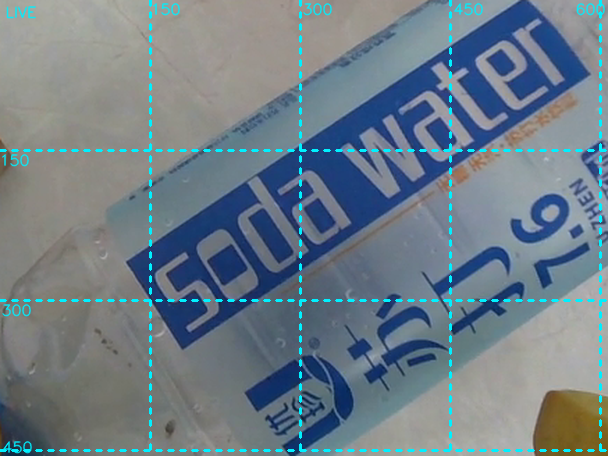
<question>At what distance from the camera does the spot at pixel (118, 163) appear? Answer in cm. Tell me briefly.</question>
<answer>Its depth is about 14.5 centimetres.</answer>
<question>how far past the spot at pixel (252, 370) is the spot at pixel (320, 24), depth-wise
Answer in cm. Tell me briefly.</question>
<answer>About 9.0 centimetres further away.</answer>
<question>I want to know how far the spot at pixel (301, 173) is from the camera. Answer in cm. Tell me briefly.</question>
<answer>Somewhere near 8.8 centimetres.</answer>
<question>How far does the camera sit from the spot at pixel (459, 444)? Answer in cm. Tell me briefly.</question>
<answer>14.6 centimetres from the camera.</answer>
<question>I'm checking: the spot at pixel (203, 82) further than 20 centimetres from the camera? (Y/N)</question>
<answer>N.</answer>
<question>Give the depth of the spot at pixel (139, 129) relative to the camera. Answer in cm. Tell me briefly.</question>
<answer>Its depth is about 14.9 centimetres.</answer>
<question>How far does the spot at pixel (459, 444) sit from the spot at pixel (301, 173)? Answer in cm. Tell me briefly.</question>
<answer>roughly 9.7 centimetres</answer>
